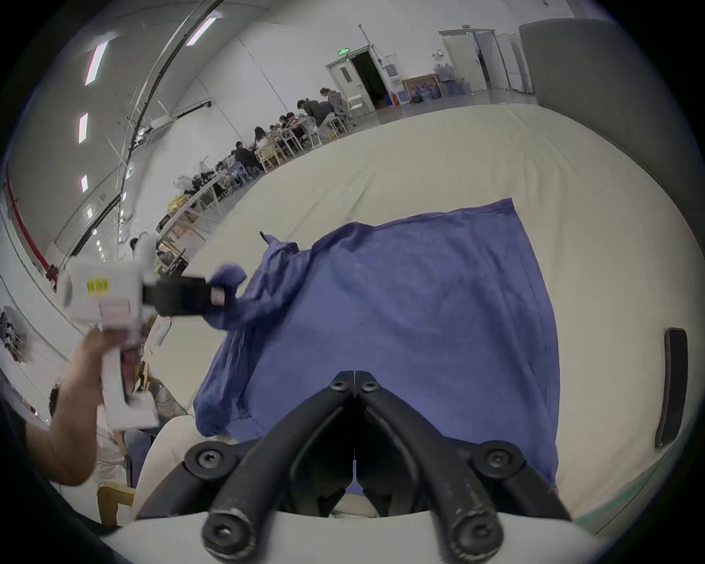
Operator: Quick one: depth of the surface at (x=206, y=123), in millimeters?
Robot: It's roughly 5468 mm from the lens.
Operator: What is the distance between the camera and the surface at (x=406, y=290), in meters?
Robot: I'd say 0.256 m.
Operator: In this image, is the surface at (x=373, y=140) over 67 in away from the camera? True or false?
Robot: false
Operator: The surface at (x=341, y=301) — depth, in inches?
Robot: 11.4 in or so.
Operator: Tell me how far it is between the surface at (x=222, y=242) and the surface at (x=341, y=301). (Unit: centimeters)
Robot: 74.6 cm
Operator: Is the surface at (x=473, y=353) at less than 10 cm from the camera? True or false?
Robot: false
